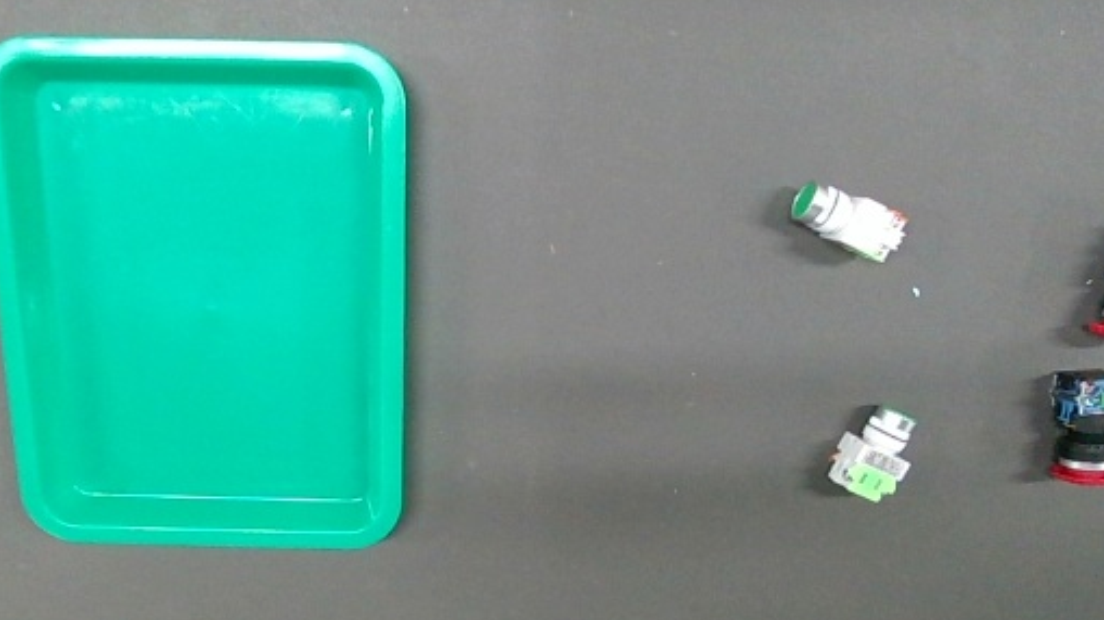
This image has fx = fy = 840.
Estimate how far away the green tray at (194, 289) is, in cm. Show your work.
Real span ≈ 33.2 cm
Opposite edges: (190, 42), (190, 545)
Span in pixels = 545 - 42 = 503 px
Distance from the camera = focal length * real span / span in pixels = 840 * 33.2 / 503 = 55.4 cm
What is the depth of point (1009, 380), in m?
0.581
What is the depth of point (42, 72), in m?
0.518
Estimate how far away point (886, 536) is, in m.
0.614
